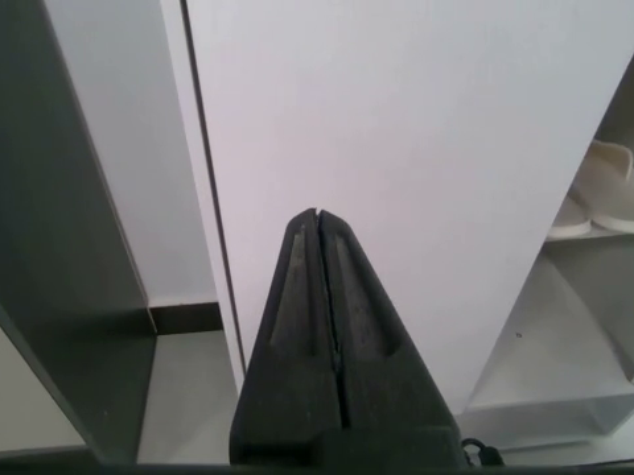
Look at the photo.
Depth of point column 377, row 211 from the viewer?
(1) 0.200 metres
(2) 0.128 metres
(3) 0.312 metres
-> 3
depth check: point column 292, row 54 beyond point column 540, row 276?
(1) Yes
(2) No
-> 2
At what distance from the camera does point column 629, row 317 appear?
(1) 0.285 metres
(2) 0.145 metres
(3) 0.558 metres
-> 3
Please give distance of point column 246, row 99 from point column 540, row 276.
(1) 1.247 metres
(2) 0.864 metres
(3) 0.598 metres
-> 3
